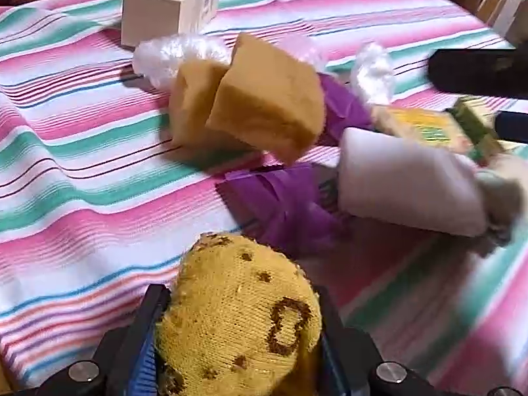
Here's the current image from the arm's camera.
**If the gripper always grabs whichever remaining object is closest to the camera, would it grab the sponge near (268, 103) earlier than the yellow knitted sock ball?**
No.

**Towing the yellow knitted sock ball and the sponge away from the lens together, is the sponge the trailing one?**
No.

